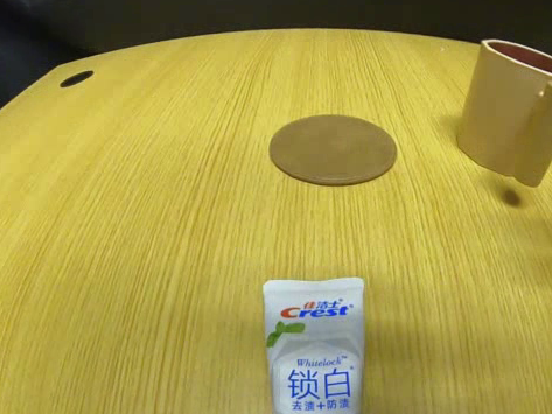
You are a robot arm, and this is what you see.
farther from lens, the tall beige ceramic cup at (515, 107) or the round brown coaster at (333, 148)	the round brown coaster
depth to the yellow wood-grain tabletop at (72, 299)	19.0 cm
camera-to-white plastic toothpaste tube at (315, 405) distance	10.5 cm
